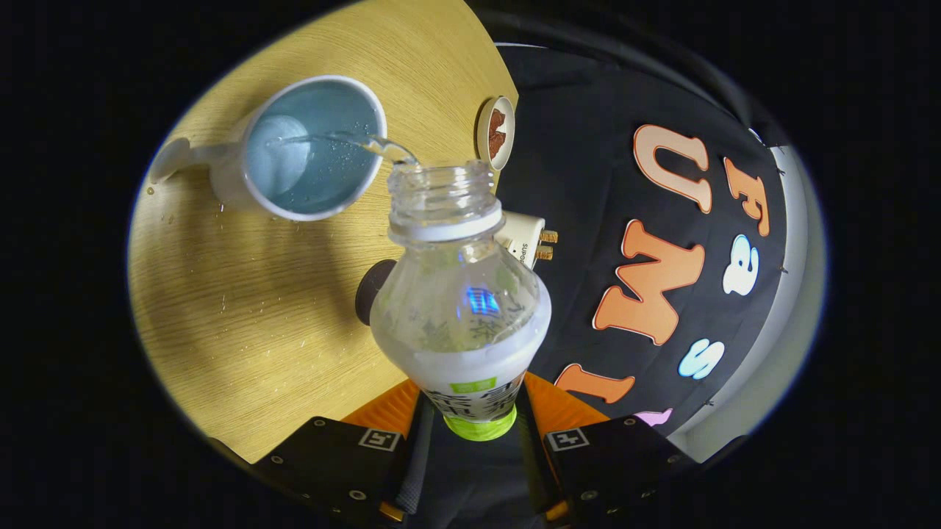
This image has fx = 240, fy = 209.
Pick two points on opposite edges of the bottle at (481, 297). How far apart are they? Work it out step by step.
Actual size: about 6.0 cm
Edges: (383, 283), (551, 308)
Apparent size = sqrt((551 - 383)^2 + (308 - 283)^2) = 170 px
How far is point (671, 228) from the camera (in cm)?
50.8
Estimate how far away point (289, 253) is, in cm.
18.9
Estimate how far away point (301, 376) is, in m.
0.218
